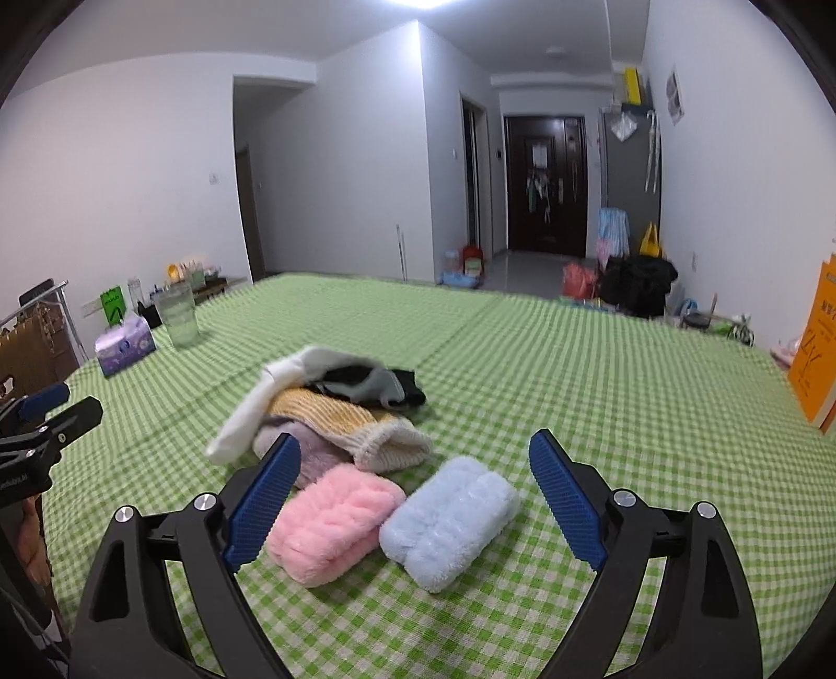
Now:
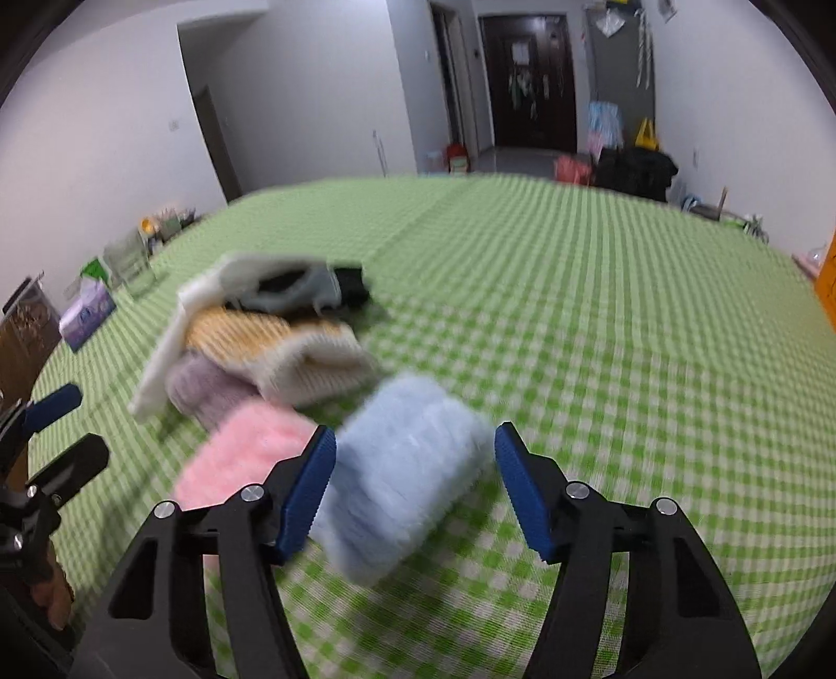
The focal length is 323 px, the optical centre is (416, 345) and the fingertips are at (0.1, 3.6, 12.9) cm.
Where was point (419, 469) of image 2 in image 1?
[477, 511]
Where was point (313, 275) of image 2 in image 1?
[377, 373]
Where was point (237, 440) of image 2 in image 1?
[336, 490]
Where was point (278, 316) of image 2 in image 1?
[356, 403]
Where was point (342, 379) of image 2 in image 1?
[407, 457]
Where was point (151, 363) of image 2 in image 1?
[231, 418]
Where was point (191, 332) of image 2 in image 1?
[277, 402]
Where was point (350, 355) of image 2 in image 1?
[417, 441]
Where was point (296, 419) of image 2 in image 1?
[383, 480]
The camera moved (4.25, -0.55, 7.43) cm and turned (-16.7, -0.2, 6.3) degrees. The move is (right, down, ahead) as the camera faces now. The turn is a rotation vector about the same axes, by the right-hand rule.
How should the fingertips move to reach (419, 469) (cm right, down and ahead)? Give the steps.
In image 1: (477, 511)
Lens distortion: too large to triangulate
Depth by eye ≈ 11.5 cm
Right of the camera ≈ 0.1 cm
Down from the camera ≈ 4.6 cm
From the fingertips = (right, down, depth) - fingertips = (0.1, 4.6, 11.5) - (0.1, 3.6, 12.9) = (0.0, 1.0, -1.4) cm
Between the fingers? yes
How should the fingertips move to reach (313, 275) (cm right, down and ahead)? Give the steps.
In image 1: (377, 373)
Lens distortion: too large to triangulate
Depth by eye ≈ 24.3 cm
Right of the camera ≈ -8.2 cm
Down from the camera ≈ -5.6 cm
From the fingertips = (right, down, depth) - fingertips = (-8.2, -5.6, 24.3) - (0.1, 3.6, 12.9) = (-8.3, -9.2, 11.4) cm
Between the fingers? no
